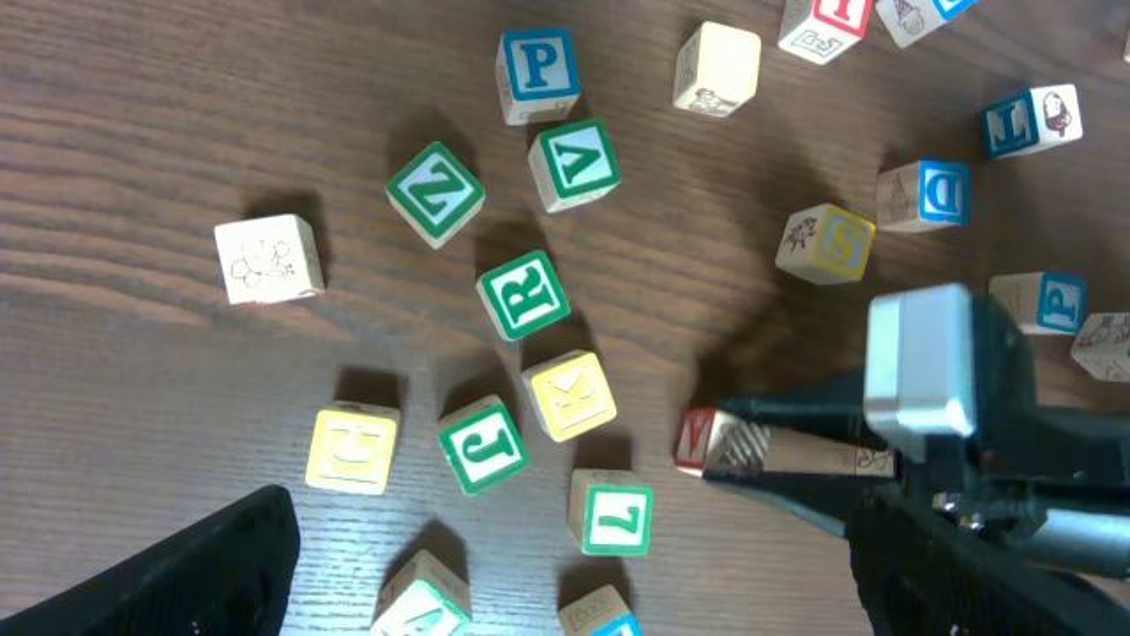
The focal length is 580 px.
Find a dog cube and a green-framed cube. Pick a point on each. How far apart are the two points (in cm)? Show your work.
Dog cube: at (355, 426), depth ≈ 22.4 cm
Green-framed cube: at (436, 195), depth ≈ 23.3 cm
Difference in the image plane ≈ 9.7 cm
Depth difference = 23.3 - 22.4 = 0.9 cm
Straight-line distance = √(difference in the image plane² + depth difference²) = √(9.7² + 0.9²) = 9.7 cm
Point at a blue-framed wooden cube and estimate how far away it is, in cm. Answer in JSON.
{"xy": [924, 188], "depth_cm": 28.5}
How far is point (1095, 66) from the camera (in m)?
0.35
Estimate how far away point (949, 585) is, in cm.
7.0
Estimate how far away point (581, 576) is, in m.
0.27
